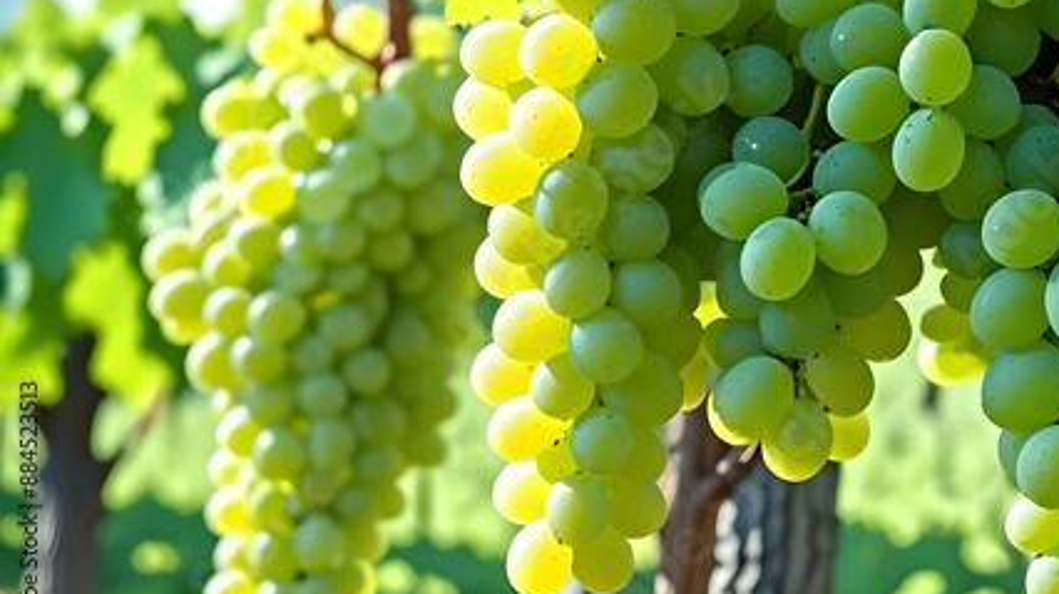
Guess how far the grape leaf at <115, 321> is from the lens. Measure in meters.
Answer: About 1.565 m
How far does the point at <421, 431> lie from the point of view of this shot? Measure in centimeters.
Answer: About 103.3 cm
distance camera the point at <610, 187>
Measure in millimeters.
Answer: About 768 mm
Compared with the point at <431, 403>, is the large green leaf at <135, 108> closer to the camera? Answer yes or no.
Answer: No
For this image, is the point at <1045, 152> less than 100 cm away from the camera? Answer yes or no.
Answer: Yes
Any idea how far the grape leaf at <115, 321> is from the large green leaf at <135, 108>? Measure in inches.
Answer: About 7.0 in
